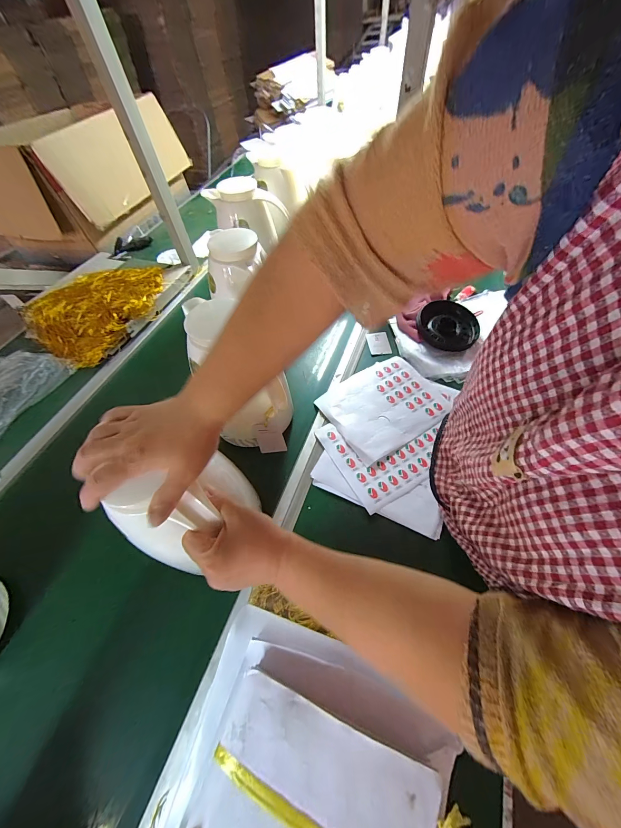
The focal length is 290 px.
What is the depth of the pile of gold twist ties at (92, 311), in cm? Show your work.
Opposite edges: (31, 334), (163, 270)
Real span ≈ 39.6 cm
Apparent span = √((163 - 31)² + (334 - 270)²) = 147 px
Distance = focal length · real span / apparent span = 290 · 39.6 / 147 = 78.1 cm
